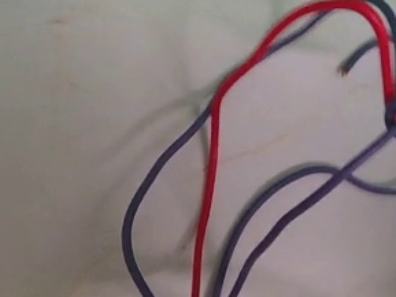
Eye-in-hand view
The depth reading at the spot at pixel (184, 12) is 12 centimetres.
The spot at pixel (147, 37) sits 12 centimetres from the camera.
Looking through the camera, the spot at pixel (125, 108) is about 12 centimetres away.
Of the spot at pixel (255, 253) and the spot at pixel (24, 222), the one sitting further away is the spot at pixel (255, 253).
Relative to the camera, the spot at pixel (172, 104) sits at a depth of 12 centimetres.
